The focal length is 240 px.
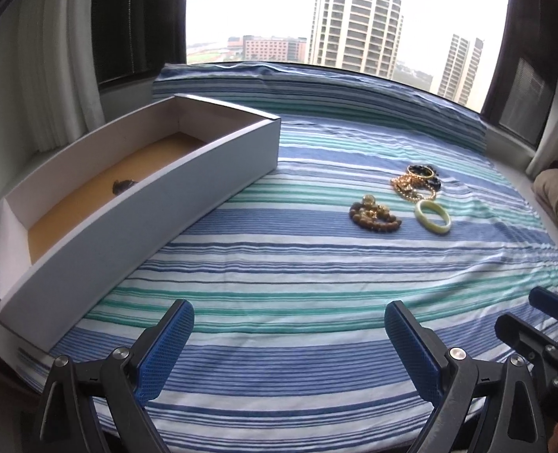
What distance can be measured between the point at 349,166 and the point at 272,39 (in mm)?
579

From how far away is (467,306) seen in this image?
251 millimetres

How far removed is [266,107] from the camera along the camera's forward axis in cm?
64.5

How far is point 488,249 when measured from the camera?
0.330m

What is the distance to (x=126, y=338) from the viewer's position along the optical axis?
20.7cm

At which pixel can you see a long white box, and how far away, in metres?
(141, 214), 0.245 metres

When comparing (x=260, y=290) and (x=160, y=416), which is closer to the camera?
(x=160, y=416)

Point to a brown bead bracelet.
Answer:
(375, 215)

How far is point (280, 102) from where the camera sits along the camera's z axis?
0.638 m

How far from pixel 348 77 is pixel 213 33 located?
0.486 m

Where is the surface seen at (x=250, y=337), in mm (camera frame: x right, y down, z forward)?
(-29, 112, 227)

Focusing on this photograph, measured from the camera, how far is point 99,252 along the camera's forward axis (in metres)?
0.212

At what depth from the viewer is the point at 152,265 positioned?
0.276 metres

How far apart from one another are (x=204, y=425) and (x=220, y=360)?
71 millimetres

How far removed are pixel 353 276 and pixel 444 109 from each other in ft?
2.486

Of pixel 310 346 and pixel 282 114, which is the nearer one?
pixel 310 346

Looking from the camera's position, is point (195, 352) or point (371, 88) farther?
point (371, 88)

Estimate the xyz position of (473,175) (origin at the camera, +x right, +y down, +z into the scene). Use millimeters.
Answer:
(561, -154, 524)

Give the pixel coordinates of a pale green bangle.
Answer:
[432,215]

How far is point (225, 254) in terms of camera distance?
0.983ft
